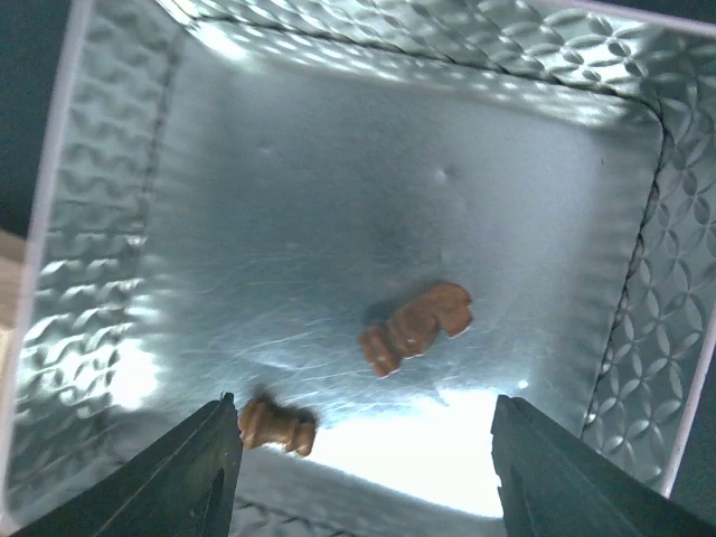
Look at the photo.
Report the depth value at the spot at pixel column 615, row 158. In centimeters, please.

The camera is 14.3 cm from the spot at pixel column 615, row 158.

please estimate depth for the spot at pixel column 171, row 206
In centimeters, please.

16.4 cm, roughly.

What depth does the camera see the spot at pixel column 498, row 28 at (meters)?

About 0.118 m.

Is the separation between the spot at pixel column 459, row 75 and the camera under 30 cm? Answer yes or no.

yes

